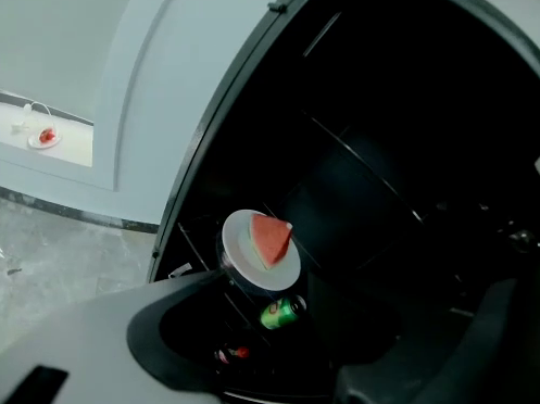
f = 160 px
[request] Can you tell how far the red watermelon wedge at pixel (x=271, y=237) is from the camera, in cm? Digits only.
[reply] 24.9
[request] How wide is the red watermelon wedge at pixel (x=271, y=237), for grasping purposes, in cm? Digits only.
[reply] 5.9
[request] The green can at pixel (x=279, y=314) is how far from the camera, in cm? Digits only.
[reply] 33.4
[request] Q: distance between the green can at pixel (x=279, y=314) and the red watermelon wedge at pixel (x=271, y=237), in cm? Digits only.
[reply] 23.6
